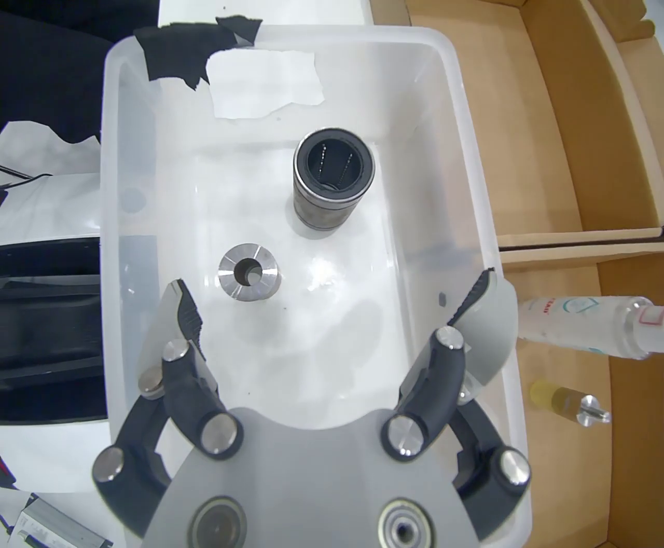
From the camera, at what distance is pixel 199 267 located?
20.6 centimetres

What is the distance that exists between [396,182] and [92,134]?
0.496 metres

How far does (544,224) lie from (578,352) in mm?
132

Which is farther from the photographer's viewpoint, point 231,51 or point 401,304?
point 401,304

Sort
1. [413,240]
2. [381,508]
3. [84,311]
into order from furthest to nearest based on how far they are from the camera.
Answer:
[84,311] > [413,240] > [381,508]

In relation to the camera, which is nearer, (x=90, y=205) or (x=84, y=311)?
(x=90, y=205)

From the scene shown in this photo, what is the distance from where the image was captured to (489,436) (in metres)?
0.074

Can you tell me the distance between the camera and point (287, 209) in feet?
0.720

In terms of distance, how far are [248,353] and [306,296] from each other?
0.217ft

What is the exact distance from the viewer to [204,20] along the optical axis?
0.237m

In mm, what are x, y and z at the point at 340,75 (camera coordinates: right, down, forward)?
(11, -123, 160)

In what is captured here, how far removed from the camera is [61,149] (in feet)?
2.490

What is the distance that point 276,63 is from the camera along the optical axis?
0.478 ft

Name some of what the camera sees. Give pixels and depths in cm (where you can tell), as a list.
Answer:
- small silver slotted metal ring [247,271]
- clear plastic rectangular tub [459,135]
- dark steel-rimmed cylindrical bearing [333,178]: 19.4 cm
- torn white paper label [263,82]: 15.9 cm
- white plastic bottle [586,324]: 15.2 cm

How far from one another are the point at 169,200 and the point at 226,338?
126mm

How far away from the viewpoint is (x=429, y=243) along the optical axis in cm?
17.6

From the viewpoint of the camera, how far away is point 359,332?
8.35 inches

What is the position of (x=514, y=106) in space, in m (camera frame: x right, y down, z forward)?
(0.208, -0.168, 0.251)
